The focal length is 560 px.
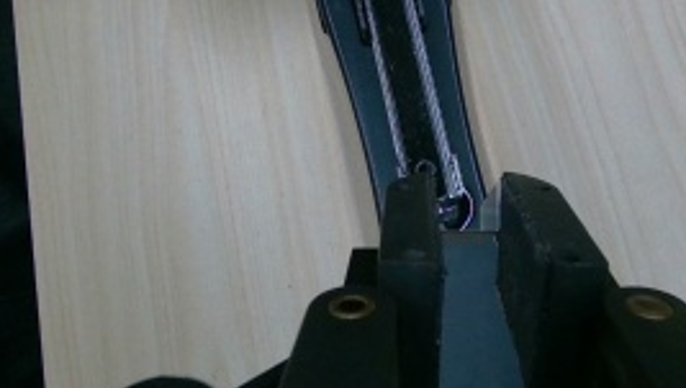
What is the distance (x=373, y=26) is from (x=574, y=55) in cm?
8.6

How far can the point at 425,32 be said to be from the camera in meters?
0.197

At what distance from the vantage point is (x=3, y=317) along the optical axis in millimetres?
260

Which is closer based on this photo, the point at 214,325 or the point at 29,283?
the point at 214,325

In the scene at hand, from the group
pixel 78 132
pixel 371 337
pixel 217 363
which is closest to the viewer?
pixel 371 337

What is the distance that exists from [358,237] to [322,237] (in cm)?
1.4

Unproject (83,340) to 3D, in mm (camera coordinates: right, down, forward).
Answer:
(-96, 55, 225)

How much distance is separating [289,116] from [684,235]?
160mm

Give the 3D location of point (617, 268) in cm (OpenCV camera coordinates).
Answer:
(10.2, 2.8, 19.7)

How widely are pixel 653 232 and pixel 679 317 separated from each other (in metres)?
0.153

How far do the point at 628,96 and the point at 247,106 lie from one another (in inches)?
6.01

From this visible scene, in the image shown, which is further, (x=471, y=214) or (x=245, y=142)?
(x=245, y=142)

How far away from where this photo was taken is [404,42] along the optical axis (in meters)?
0.188

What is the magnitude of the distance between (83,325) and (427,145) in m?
0.148

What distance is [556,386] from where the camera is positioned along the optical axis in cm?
7.6

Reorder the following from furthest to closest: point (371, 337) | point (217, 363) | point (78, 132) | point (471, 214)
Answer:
point (78, 132) > point (217, 363) > point (471, 214) > point (371, 337)

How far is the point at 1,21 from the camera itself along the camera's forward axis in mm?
289

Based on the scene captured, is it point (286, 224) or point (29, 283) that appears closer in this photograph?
point (286, 224)

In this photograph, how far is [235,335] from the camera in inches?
8.49

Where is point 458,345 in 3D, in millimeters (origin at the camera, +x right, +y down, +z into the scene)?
(39, 51, 185)

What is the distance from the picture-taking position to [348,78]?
212 mm

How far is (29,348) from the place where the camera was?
0.264 metres

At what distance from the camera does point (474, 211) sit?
0.193 metres
